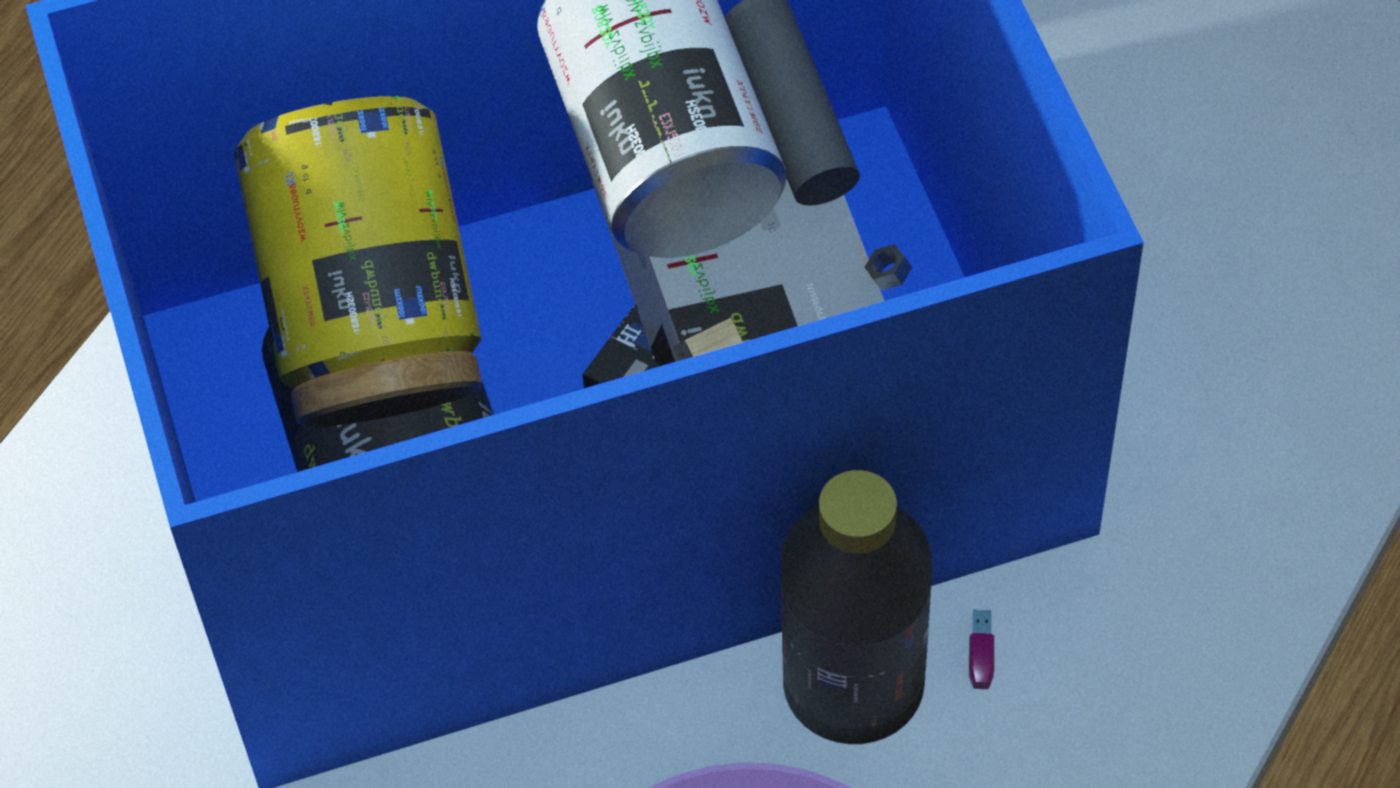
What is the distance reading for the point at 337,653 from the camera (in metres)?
1.25

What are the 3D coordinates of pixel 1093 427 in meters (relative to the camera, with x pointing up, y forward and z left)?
(-0.014, 1.294, -0.163)

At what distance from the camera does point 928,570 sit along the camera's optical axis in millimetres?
1247

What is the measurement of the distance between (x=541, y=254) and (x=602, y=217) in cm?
3.5

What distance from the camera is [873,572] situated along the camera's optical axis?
1226mm

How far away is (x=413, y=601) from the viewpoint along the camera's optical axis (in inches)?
48.50

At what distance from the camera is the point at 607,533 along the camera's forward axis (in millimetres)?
1237

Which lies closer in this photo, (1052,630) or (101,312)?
(1052,630)

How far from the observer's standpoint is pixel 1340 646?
2355mm

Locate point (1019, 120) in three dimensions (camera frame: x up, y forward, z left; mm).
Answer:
(112, 1282, -131)

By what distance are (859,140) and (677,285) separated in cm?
22.7

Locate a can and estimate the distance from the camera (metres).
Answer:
(664, 120), 1.234 metres

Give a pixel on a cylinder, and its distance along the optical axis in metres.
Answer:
(793,101), 1.313 metres

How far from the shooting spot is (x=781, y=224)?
131.8cm

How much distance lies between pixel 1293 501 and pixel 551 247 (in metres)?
0.36

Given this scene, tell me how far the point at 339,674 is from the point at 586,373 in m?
0.17

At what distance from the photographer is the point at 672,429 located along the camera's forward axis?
1.19 m

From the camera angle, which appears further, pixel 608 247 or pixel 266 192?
pixel 608 247

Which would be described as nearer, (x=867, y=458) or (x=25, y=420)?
(x=867, y=458)
